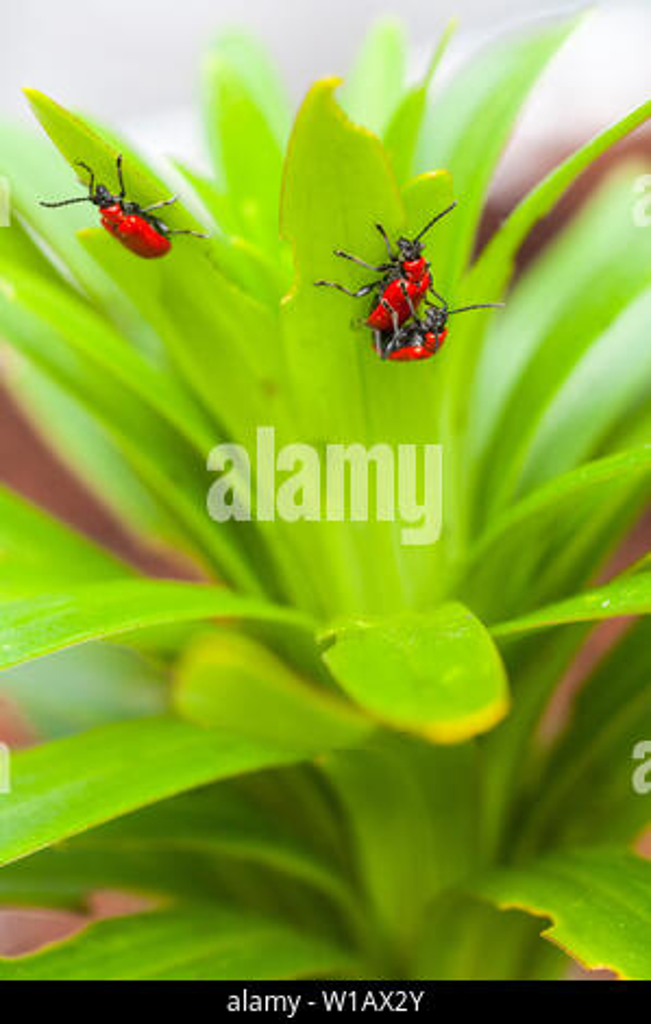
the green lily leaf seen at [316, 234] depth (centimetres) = 11.7
